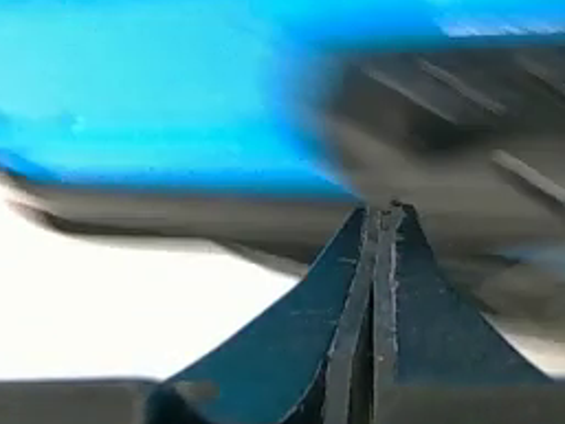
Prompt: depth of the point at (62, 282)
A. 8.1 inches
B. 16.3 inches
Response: B

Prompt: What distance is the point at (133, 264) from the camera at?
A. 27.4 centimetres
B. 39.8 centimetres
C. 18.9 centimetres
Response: B

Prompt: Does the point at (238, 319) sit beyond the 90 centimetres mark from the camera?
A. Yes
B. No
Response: B

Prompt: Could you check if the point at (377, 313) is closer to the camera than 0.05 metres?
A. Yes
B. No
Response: B

